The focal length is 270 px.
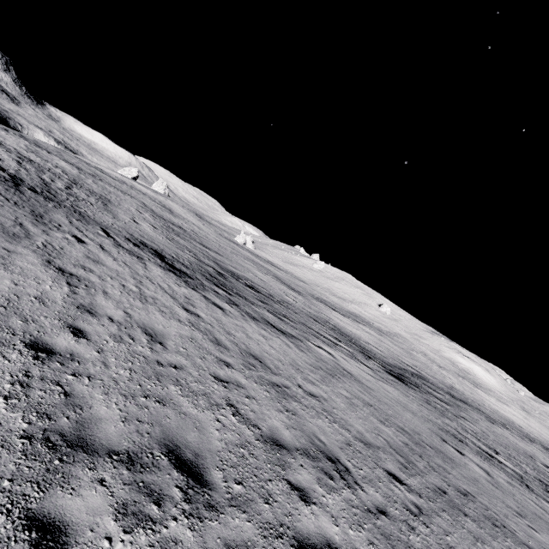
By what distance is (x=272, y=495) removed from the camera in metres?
4.95

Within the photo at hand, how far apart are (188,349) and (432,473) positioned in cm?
934

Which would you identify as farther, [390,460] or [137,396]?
[390,460]

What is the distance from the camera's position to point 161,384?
6066 millimetres

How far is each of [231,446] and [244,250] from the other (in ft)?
181

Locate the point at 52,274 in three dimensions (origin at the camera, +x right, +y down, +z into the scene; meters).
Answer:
(-6.36, -0.01, 7.87)

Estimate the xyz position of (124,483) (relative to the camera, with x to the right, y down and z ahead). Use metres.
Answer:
(-2.06, 2.88, 3.78)

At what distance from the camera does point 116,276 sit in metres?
10.2

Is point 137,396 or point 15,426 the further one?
point 137,396

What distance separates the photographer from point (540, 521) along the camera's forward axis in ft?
35.4

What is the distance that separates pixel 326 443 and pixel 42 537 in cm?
636

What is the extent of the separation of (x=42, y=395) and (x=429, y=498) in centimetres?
985

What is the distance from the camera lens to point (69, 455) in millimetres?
3711

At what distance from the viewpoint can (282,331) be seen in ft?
53.2

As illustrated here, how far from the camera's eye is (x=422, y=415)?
627 inches

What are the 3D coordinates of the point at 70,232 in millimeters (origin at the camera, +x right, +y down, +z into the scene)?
(-8796, -1796, 11852)

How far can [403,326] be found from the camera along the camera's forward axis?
7294cm

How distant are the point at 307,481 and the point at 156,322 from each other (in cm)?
594

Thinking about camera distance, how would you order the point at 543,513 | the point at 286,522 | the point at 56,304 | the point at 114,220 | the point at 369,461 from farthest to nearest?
the point at 114,220
the point at 543,513
the point at 369,461
the point at 56,304
the point at 286,522

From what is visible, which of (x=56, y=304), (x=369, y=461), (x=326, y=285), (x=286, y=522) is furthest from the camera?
(x=326, y=285)

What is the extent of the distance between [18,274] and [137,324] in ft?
10.1

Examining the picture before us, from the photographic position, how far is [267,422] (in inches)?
273

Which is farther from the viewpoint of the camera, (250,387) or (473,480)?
(473,480)
